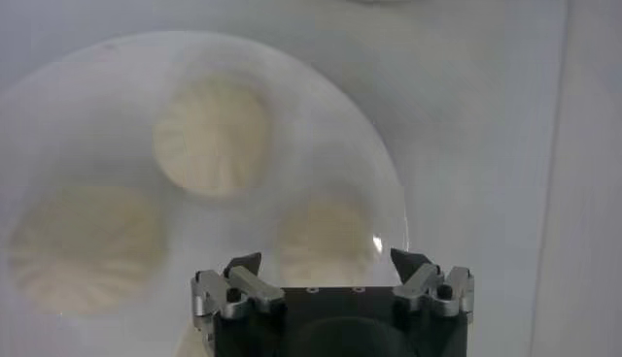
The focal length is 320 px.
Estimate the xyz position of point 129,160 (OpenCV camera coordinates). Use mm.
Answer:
(-126, -16, 218)

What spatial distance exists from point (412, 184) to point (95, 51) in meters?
0.262

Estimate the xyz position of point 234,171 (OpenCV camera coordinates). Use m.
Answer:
(-0.059, -0.010, 0.241)

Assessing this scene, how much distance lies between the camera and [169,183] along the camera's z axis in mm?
229

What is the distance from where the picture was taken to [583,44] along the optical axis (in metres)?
0.352

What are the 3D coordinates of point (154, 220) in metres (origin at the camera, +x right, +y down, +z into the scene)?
(-0.111, 0.025, 0.222)

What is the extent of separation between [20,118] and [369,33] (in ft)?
0.858

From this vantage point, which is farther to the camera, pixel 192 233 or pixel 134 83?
pixel 192 233

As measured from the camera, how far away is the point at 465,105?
31.9 cm

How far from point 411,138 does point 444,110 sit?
1.89 inches

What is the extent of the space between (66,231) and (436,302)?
21.3cm

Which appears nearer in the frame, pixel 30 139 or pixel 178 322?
pixel 30 139

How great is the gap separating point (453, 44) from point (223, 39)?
22.6 cm

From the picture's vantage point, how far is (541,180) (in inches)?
13.93

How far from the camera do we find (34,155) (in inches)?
7.61

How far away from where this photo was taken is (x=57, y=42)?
0.210m

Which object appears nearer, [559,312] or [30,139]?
[30,139]

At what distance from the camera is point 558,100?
14.16 inches

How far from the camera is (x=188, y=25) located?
9.28 inches

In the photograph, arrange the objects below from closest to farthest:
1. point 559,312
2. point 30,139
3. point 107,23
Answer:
point 30,139 < point 107,23 < point 559,312

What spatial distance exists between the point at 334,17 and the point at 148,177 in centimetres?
19.9

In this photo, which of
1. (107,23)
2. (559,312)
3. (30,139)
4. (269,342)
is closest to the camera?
(269,342)

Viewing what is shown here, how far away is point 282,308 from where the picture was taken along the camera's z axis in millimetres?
152
